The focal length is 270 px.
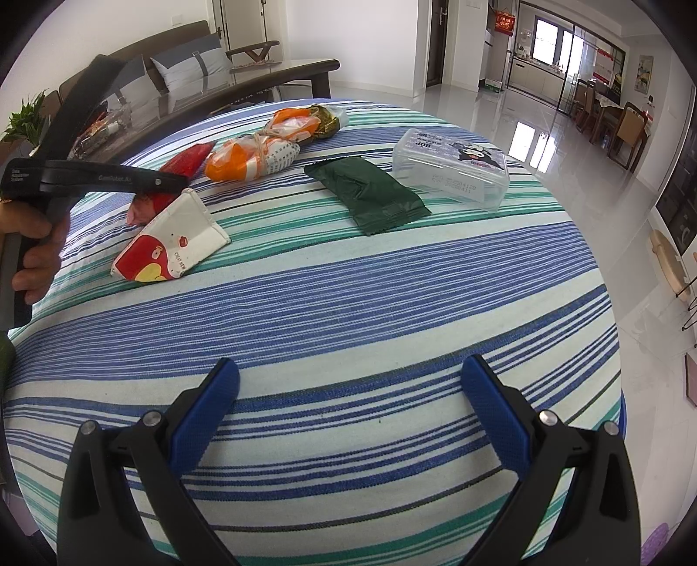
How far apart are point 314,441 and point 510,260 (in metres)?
0.153

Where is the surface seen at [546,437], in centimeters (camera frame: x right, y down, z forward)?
(5.6, 4.2, 5.1)

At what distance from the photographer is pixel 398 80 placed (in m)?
1.838

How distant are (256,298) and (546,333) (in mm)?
160

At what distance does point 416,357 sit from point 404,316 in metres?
0.022

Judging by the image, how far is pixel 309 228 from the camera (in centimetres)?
16.8

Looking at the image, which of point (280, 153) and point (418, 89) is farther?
point (418, 89)

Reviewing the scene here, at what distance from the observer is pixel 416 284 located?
14.0cm

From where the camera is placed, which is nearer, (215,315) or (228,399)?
(228,399)

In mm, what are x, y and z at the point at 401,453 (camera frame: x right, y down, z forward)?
(21, 65, 90)

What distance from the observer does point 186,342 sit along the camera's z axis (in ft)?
0.393

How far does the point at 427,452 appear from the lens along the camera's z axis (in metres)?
0.090

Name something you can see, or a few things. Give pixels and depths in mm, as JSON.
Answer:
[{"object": "table", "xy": [349, 279], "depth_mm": 142}]

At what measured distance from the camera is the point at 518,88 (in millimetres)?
3066

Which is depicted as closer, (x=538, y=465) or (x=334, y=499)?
(x=538, y=465)

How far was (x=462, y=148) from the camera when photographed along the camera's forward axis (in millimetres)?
179

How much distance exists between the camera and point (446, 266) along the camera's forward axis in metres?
0.147

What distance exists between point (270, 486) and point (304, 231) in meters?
0.142
